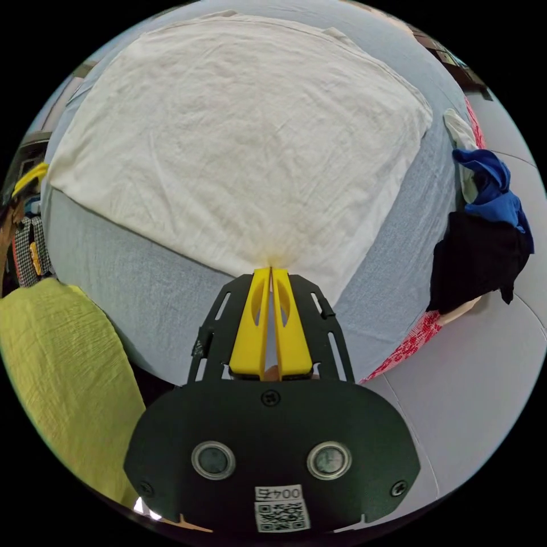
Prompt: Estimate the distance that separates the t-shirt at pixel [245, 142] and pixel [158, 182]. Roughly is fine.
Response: From the t-shirt at pixel [245, 142] to pixel [158, 182] it is 6 inches.

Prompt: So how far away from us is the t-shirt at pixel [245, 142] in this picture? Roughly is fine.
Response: In camera coordinates, the t-shirt at pixel [245, 142] has a depth of 7 inches.

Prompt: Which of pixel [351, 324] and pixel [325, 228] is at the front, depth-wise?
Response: Depth-wise, of pixel [351, 324] and pixel [325, 228], the nearer is pixel [325, 228].

